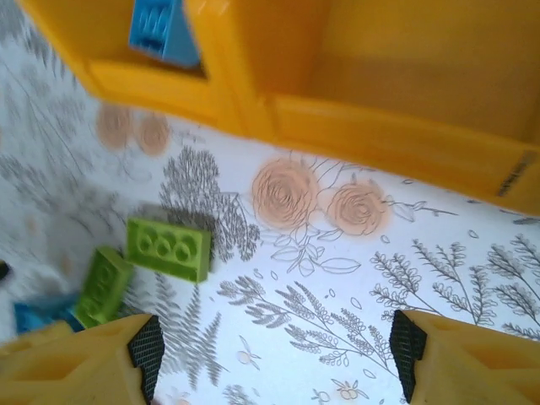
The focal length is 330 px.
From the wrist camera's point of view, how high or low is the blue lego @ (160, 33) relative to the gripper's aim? 8.0 cm up
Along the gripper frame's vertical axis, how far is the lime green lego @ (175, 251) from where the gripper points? 4.3 cm down
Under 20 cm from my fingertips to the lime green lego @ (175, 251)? yep
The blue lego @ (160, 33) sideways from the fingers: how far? 5.9 cm left
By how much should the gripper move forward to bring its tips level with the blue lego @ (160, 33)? approx. 12.5 cm
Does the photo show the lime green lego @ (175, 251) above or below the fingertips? above
